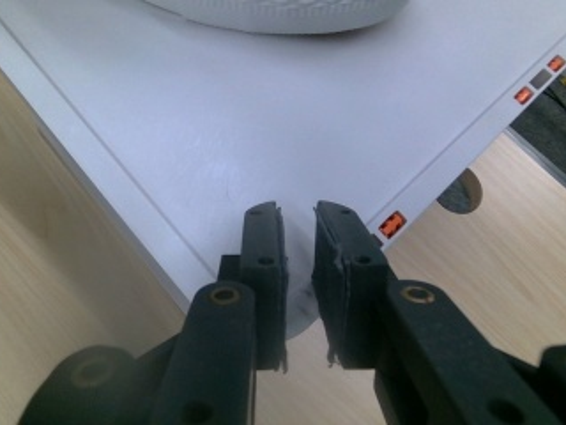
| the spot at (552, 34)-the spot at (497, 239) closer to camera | spot at (552, 34) |
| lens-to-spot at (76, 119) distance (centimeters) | 10 |
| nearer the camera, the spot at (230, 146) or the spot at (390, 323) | spot at (390, 323) |
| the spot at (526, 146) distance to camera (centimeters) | 137 |
